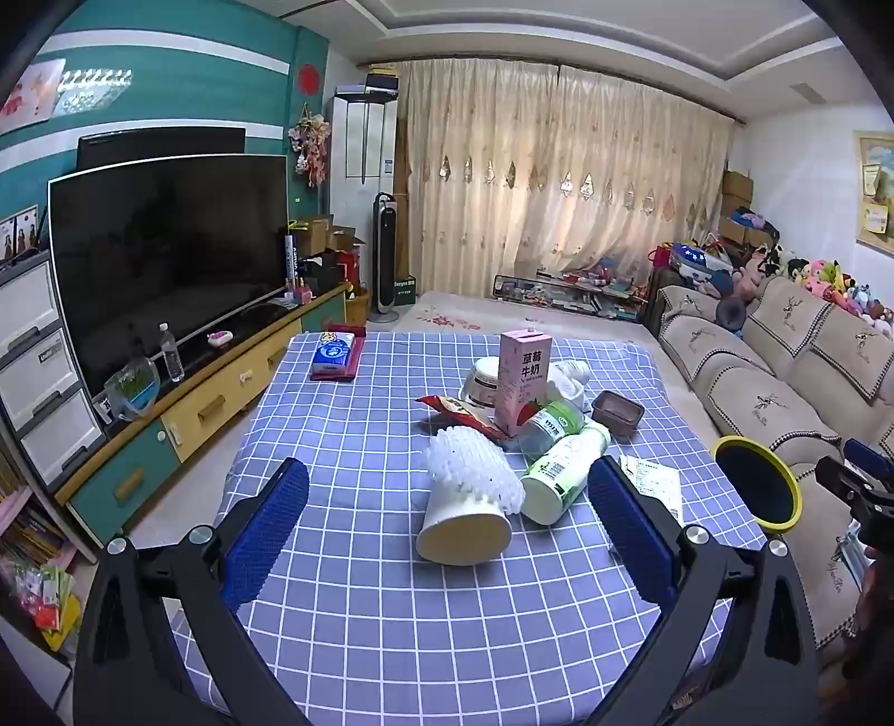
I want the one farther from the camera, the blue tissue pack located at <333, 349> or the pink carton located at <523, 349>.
I think the blue tissue pack.

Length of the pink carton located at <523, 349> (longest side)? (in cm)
Best guess, 12.1 cm.

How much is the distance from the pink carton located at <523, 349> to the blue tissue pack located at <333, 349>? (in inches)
Approximately 11.5 in.

